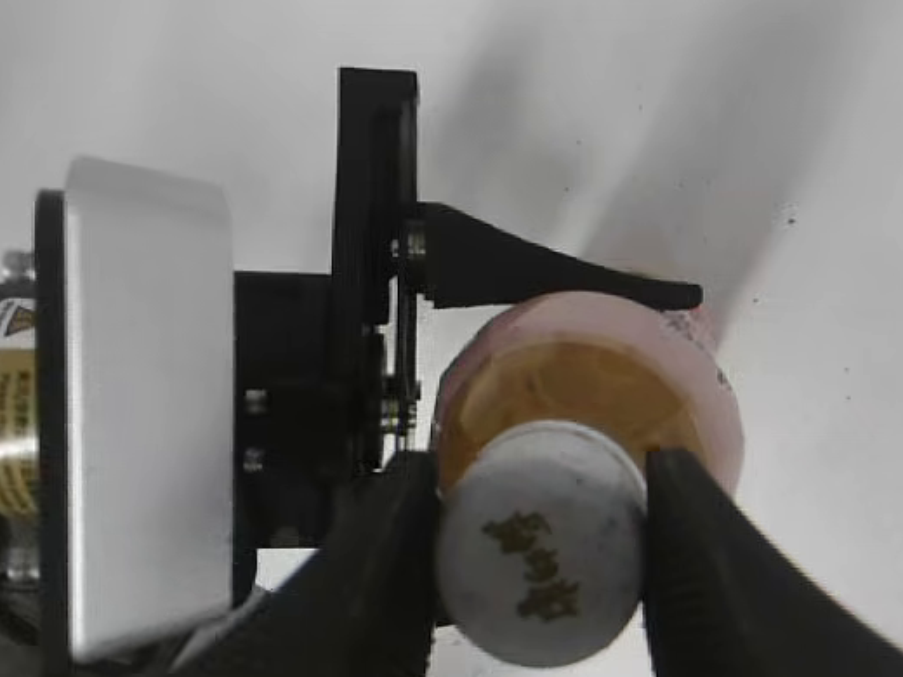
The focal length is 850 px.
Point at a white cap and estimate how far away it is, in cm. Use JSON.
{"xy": [542, 523], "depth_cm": 9.8}
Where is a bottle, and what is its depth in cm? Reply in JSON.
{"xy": [577, 384], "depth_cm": 12.5}
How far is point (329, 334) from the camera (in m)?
0.148
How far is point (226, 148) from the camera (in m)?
0.318
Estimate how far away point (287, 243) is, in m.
0.318
